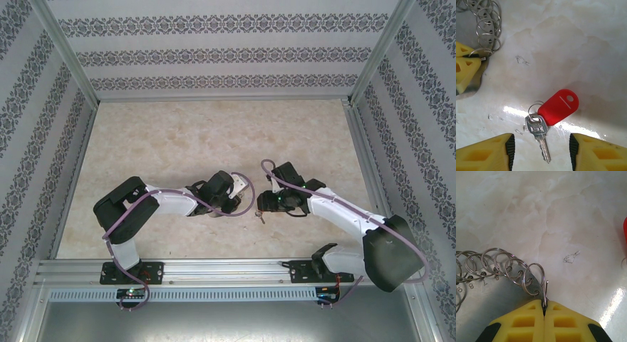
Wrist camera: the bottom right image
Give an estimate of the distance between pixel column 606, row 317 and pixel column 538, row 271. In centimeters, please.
The distance is about 6.1 centimeters.
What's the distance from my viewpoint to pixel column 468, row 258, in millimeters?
Depth: 110 millimeters.
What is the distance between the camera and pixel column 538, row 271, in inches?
I'd estimate 4.3 inches.
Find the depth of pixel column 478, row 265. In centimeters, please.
Roughly 10.8 centimeters.
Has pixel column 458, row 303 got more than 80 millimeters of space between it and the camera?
yes
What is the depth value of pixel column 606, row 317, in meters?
The depth is 0.103 meters.
